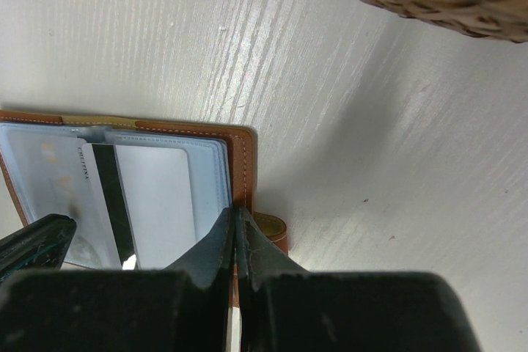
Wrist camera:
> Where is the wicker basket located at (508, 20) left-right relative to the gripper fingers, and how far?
Right 7.6 centimeters.
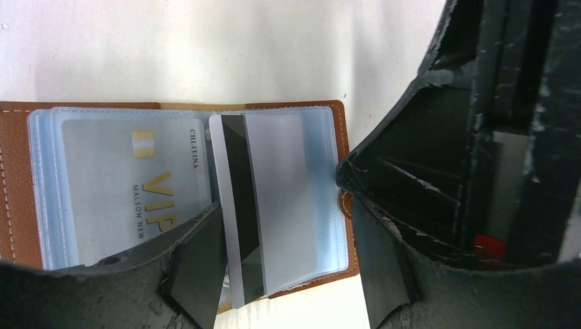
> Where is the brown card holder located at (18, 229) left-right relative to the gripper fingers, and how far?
Left 10.3 centimeters.
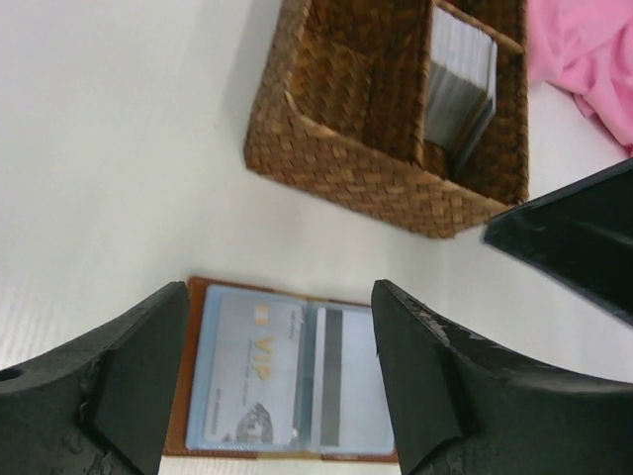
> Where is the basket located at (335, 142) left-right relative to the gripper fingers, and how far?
Right 3.2 centimeters.
